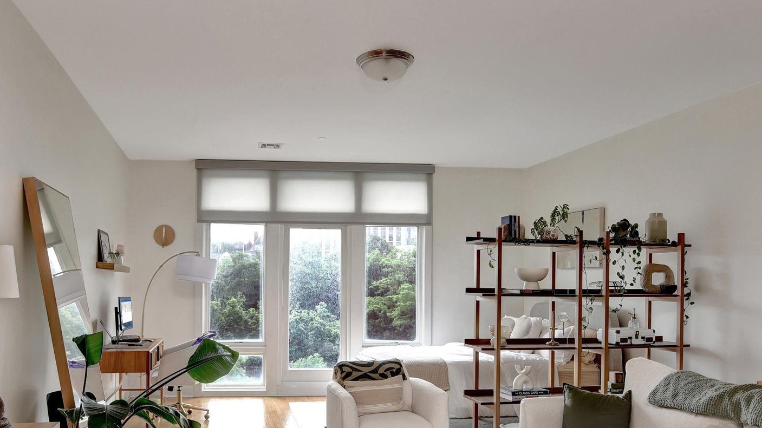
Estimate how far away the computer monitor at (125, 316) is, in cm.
642.2
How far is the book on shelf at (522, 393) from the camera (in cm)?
507.8
